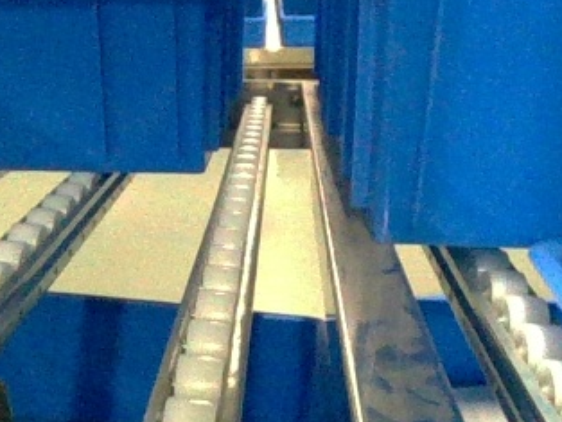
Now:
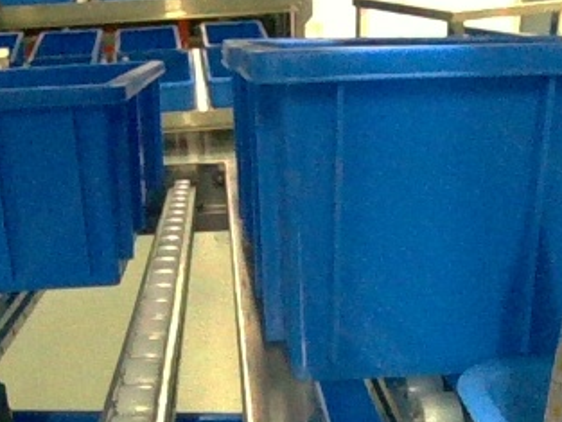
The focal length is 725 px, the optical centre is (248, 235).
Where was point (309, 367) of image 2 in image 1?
[390, 231]
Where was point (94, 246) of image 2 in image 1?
[184, 134]
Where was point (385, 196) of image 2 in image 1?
[477, 70]
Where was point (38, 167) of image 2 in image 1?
[138, 55]
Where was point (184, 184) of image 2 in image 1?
[261, 100]
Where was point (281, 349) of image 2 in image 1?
[362, 219]
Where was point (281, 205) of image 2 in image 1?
[379, 75]
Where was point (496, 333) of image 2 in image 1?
out of view
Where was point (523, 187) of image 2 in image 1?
out of view
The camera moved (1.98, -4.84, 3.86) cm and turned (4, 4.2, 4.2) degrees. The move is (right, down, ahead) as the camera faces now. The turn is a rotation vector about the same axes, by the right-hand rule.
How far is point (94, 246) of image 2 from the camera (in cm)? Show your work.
Match in image 1: (184, 134)
Lens distortion: small
Corrected for the turn = (184, 134) rotated by (-4, -4.2, -4.2) degrees = (125, 191)
Disparity in y = 191 - 246 = -55 px
Pixels from centre = 191 - 235 = -44 px
Depth = (focal length * move down - pixels from centre * move ahead) / disparity = (725 * (-4.84) - (-44) * 3.86) / (-55) = (-3509 - (-169.84)) / (-55) = -3339.16 / (-55) = 60.7 cm
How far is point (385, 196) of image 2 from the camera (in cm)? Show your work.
Match in image 1: (477, 70)
Lens distortion: small
Corrected for the turn = (477, 70) rotated by (-4, -4.2, -4.2) degrees = (407, 111)
Disparity in y = 111 - 196 = -85 px
Pixels from centre = 111 - 235 = -124 px
Depth = (focal length * move down - pixels from centre * move ahead) / disparity = (725 * (-4.84) - (-124) * 3.86) / (-85) = (-3509 - (-478.64)) / (-85) = -3030.36 / (-85) = 35.7 cm
